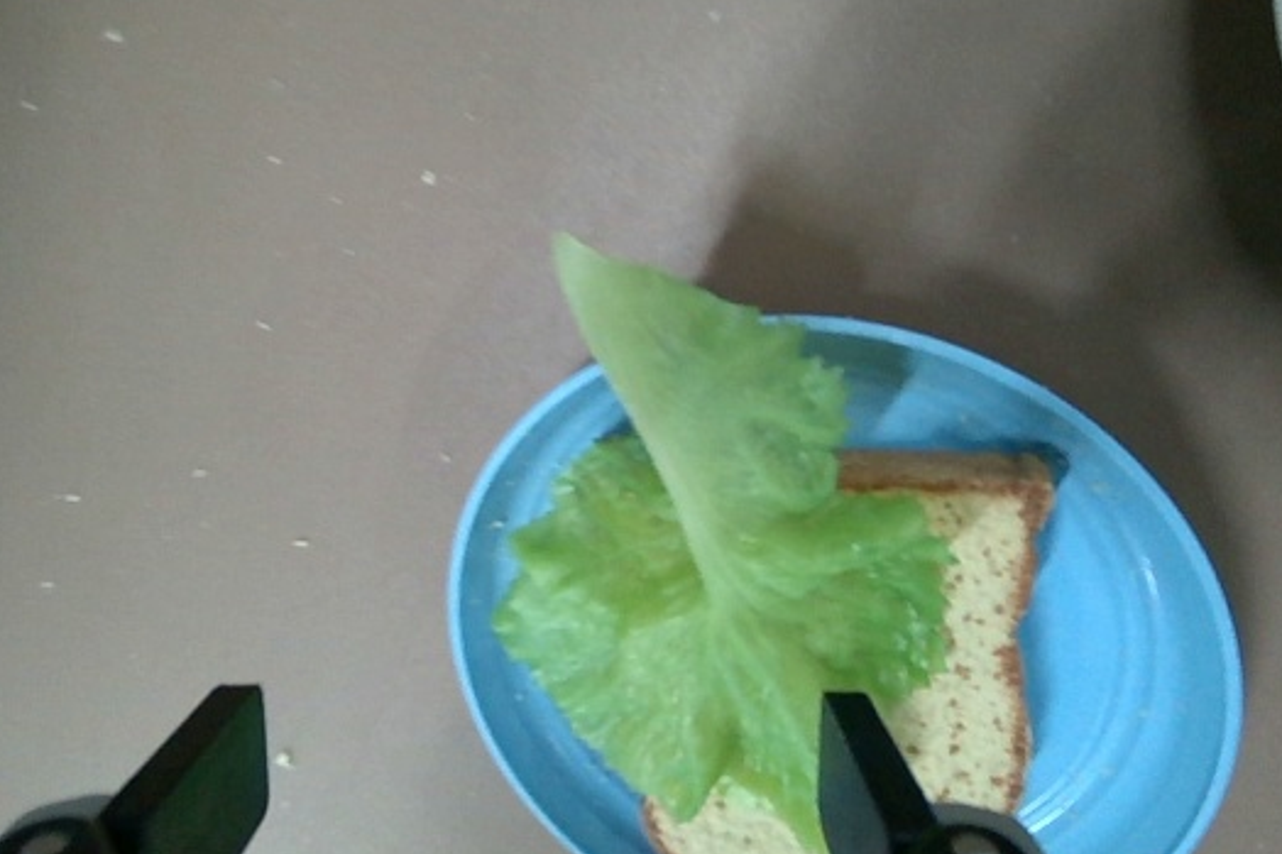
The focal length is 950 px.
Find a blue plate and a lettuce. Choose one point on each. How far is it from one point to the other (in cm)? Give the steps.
Blue plate: at (1129, 632), depth ≈ 22.4 cm
Lettuce: at (703, 586), depth ≈ 20.9 cm
Difference across the image ≈ 10.4 cm
Depth difference = 22.4 - 20.9 = 1.5 cm
Total distance = √(difference across the image² + depth difference²) = √(10.4² + 1.5²) = 10.5 cm
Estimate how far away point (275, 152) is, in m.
0.267
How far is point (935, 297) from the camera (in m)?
0.224
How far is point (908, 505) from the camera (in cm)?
20.5
